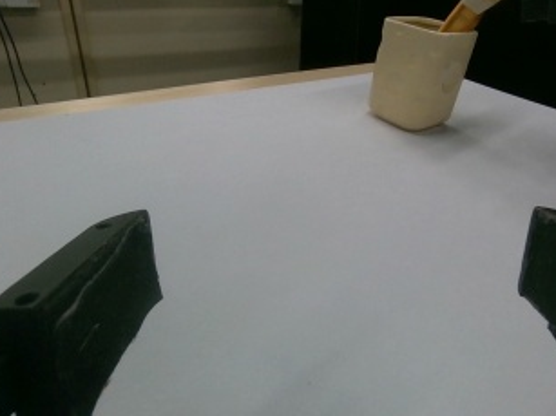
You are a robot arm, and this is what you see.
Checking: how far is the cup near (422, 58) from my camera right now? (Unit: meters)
~0.400 meters
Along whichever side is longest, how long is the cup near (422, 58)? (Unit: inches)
~5.3 inches
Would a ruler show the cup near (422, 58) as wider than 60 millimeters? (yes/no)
Yes
